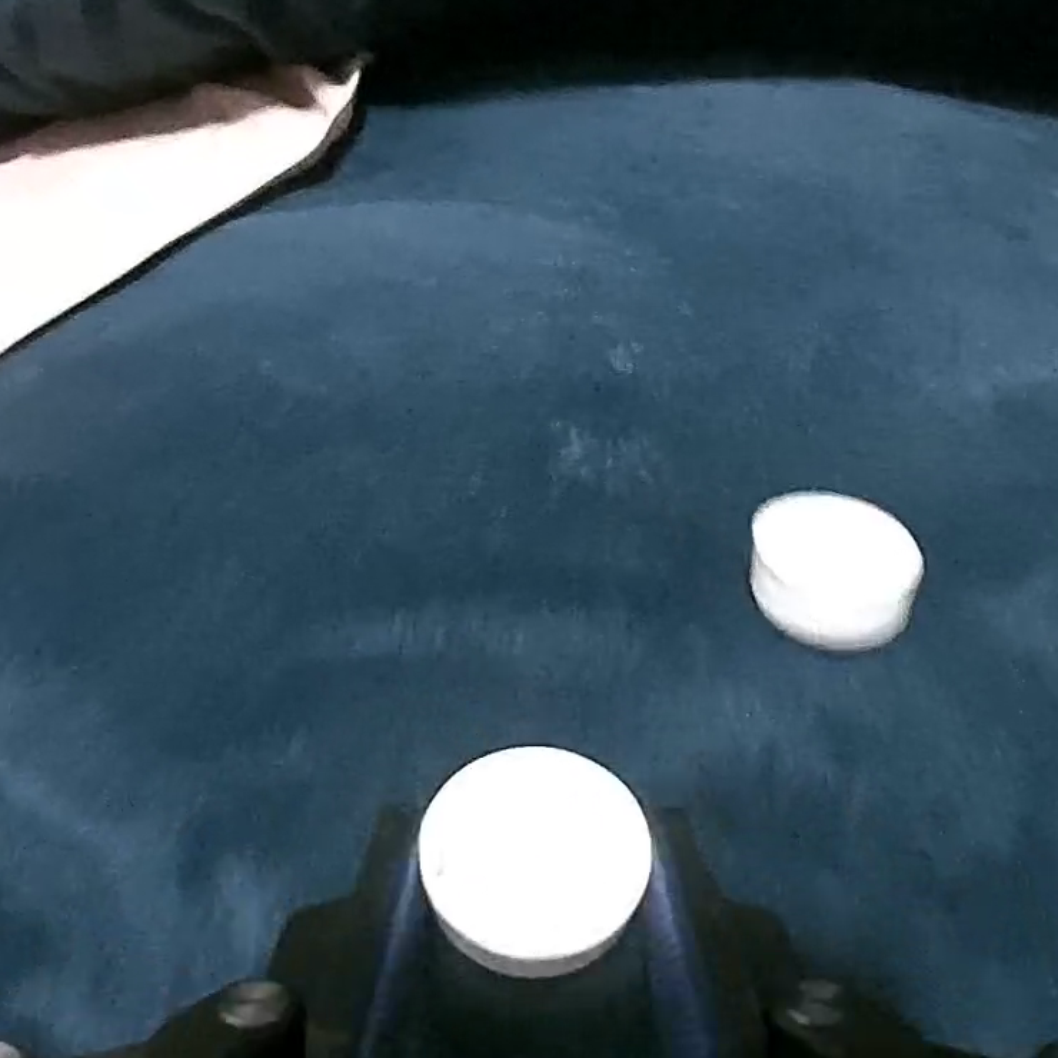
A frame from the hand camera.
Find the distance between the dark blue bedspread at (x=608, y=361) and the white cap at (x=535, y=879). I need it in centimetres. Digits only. 14.6
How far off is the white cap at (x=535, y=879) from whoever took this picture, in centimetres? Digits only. 11.0
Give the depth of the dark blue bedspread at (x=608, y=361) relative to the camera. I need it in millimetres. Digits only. 214
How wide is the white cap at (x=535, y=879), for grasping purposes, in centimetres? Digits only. 3.1
